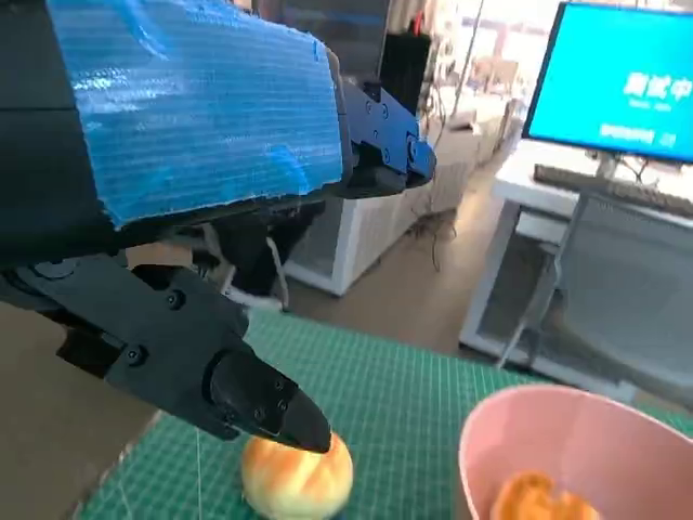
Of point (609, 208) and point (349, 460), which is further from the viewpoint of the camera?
point (609, 208)

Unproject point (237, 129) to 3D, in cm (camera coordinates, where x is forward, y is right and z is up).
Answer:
(6.6, -1.7, 2.1)

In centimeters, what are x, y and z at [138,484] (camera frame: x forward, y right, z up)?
(29.3, -14.4, -15.5)

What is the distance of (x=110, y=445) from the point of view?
12.40 inches

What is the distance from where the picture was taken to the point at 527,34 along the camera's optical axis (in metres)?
2.999

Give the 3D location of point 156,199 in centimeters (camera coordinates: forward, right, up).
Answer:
(5.8, -2.6, 0.9)

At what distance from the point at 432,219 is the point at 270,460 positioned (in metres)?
2.653

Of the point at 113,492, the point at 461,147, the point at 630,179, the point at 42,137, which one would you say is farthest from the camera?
the point at 461,147

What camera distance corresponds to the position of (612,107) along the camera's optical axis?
0.971 meters

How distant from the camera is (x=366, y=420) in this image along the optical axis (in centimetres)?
38.6

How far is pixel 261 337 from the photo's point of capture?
468 millimetres

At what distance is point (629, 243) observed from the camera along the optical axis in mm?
848

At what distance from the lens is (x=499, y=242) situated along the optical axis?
1254mm

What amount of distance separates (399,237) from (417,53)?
100.5 centimetres

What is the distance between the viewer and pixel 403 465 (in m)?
0.348

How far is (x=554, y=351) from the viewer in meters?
1.343

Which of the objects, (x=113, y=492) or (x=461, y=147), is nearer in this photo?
(x=113, y=492)

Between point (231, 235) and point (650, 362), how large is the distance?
101.0cm

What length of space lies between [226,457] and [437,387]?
22.4cm

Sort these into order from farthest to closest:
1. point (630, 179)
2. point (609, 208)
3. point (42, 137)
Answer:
point (630, 179)
point (609, 208)
point (42, 137)

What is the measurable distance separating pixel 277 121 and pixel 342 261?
1.636 m

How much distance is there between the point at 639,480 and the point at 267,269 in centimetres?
128.4

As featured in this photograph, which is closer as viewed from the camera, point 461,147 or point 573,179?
point 573,179
